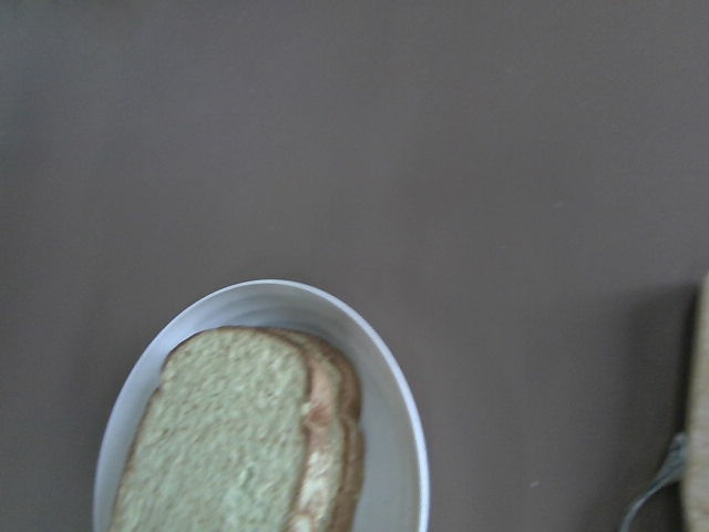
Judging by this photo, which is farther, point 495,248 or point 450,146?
point 450,146

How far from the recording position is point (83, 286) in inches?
15.56

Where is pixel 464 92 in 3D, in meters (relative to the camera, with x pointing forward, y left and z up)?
(0.278, -0.059, 0.093)

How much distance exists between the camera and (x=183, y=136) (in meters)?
0.382

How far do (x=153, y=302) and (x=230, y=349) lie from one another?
0.130 m

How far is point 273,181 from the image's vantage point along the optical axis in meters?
0.329

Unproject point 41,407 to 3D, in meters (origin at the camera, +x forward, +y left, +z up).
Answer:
(0.385, 0.237, -0.108)

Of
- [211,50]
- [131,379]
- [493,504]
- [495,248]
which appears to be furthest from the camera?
[211,50]

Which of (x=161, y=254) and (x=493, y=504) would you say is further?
(x=161, y=254)

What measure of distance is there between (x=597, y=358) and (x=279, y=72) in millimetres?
266

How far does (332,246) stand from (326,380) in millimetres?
86

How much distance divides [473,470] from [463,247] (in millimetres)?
104

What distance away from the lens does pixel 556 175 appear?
244mm

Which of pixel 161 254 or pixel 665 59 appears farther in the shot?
pixel 161 254

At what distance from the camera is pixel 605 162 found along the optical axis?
235 mm

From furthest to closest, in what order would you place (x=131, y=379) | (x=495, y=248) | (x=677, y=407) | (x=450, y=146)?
(x=131, y=379), (x=450, y=146), (x=495, y=248), (x=677, y=407)

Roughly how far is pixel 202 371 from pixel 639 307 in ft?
0.664

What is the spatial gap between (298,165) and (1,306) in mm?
314

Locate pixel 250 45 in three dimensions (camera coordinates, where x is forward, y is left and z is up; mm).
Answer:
(371, 76, 158)

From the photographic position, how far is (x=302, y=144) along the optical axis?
12.75 inches

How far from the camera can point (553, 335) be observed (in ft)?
0.747

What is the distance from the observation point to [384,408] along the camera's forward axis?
250 millimetres

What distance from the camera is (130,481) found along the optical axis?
25.4 centimetres
